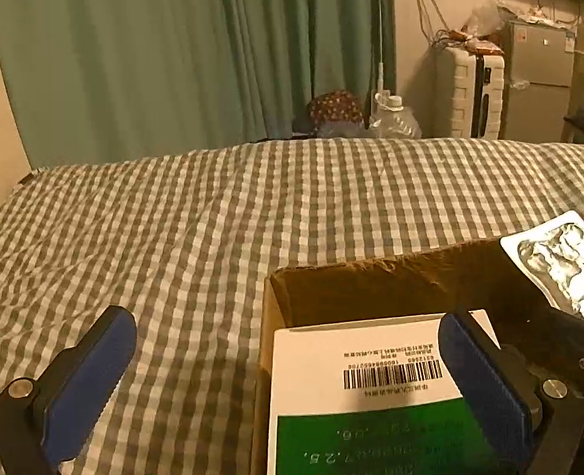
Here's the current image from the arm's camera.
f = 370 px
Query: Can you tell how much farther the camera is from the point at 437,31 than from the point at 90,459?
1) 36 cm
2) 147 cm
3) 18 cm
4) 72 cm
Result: 2)
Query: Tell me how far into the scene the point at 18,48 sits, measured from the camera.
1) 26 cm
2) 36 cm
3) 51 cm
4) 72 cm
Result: 3)
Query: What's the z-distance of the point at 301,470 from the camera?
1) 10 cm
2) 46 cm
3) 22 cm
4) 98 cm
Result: 1)
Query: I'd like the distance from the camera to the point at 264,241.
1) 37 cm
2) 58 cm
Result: 1)
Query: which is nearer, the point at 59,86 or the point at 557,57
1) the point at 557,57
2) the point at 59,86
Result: 2)
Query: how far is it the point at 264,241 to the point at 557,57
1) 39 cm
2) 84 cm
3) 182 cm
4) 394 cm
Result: 3)
